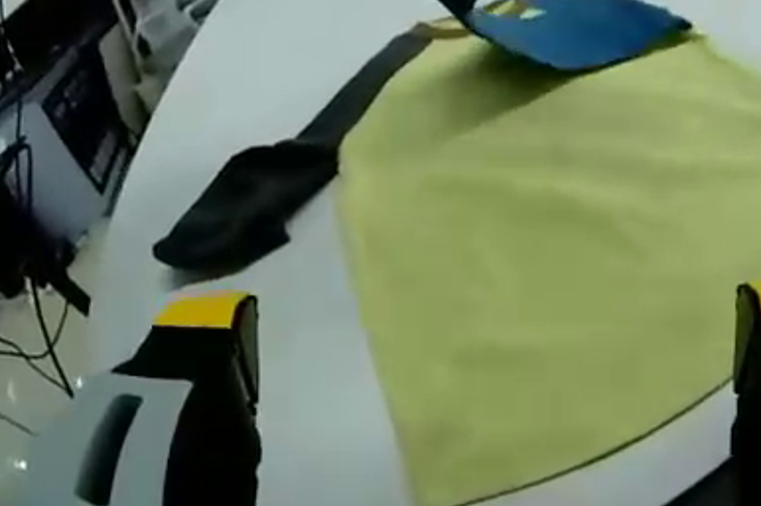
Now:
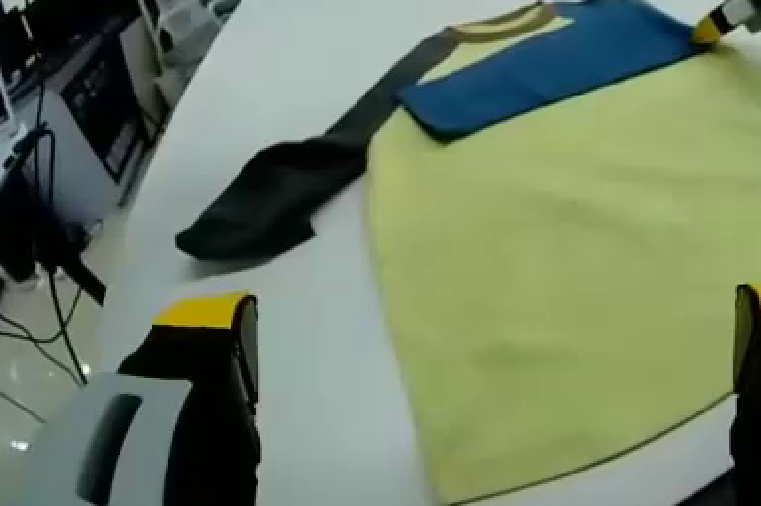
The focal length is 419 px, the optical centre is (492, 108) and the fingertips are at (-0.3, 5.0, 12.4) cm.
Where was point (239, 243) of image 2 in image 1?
[215, 250]
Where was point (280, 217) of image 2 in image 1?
[255, 223]
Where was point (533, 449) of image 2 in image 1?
[519, 452]
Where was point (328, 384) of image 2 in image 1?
[309, 391]
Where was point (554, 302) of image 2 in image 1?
[535, 301]
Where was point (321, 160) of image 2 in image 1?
[293, 163]
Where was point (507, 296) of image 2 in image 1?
[488, 297]
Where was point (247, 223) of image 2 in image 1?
[222, 230]
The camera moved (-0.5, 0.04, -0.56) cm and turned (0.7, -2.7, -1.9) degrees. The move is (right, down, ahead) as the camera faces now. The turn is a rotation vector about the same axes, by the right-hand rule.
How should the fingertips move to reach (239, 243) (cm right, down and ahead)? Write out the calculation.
Match in image 1: (215, 250)
Lens distortion: too large to triangulate
Depth by eye ≈ 23.6 cm
Right of the camera ≈ -17.2 cm
Down from the camera ≈ 9.1 cm
From the fingertips = (right, down, depth) - fingertips = (-17.2, 9.1, 23.6) - (-0.3, 5.0, 12.4) = (-16.9, 4.1, 11.2) cm
Between the fingers? no
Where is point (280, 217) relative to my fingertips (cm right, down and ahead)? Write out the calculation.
Match in image 1: (255, 223)
Lens distortion: too large to triangulate
Depth by eye ≈ 25.5 cm
Right of the camera ≈ -14.6 cm
Down from the camera ≈ 7.5 cm
From the fingertips = (right, down, depth) - fingertips = (-14.6, 7.5, 25.5) - (-0.3, 5.0, 12.4) = (-14.3, 2.5, 13.1) cm
Between the fingers? no
